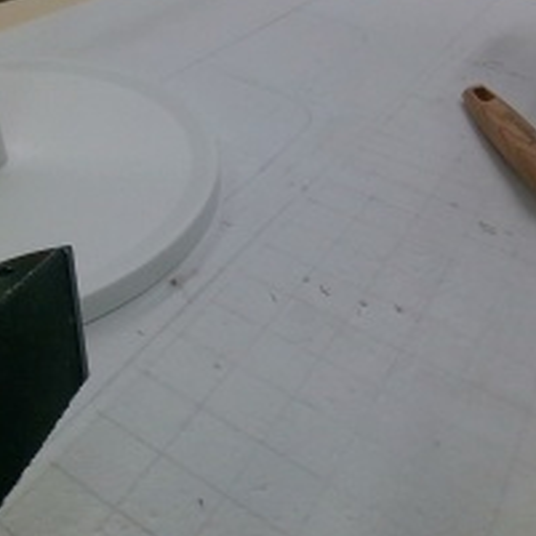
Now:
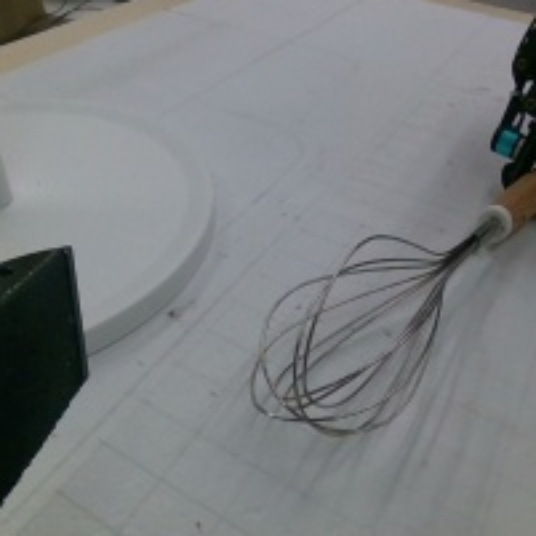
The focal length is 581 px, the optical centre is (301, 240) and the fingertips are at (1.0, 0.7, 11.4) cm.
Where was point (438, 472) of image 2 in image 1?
[451, 454]
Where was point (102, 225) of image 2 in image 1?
[102, 189]
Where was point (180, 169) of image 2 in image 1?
[183, 134]
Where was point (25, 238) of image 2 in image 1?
[21, 200]
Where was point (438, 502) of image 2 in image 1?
[451, 484]
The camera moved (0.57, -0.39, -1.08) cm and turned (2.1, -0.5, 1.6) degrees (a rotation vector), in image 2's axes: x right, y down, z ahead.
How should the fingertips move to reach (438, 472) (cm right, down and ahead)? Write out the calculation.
In image 1: (451, 454)
Lens distortion: small
Corrected for the turn = (451, 454) rotated by (-2.1, 0.5, -1.6) degrees = (465, 475)
Disparity in x = 465 - 438 = 27 px
Pixels from centre = 465 - 301 = 164 px
Depth = (focal length * move right - pixels from centre * move ahead) / disparity = (581 * 0.57 - 164 * (-1.08)) / 27 = (331.17 - (-177.12)) / 27 = 508.29 / 27 = 18.8 cm
Right of the camera = (x - centre x) * depth / focal length = (438 - 301) * 18.8 / 581 = 4.4 cm
Down from the camera = (y - centre y) * depth / focal length = (472 - 240) * 18.8 / 581 = 7.5 cm
Offset = (right, down, depth) - fingertips = (4.4, 7.5, 18.8) - (1.0, 0.7, 11.4) = (3.4, 6.8, 7.4) cm
Between the fingers? no
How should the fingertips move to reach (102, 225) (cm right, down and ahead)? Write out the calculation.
In image 1: (102, 189)
Lens distortion: small
Corrected for the turn = (102, 189) rotated by (-2.1, 0.5, -1.6) degrees = (107, 216)
Disparity in y = 216 - 225 = -9 px, too small to triangulate
Depth: about 26.6 cm
Right of the camera = (x - centre x) * depth / focal length = (102 - 301) * 26.6 / 581 = -9.1 cm
Down from the camera = (y - centre y) * depth / focal length = (225 - 240) * 26.6 / 581 = -0.7 cm
Offset = (right, down, depth) - fingertips = (-9.1, -0.7, 26.6) - (1.0, 0.7, 11.4) = (-10.1, -1.4, 15.2) cm
Between the fingers? no
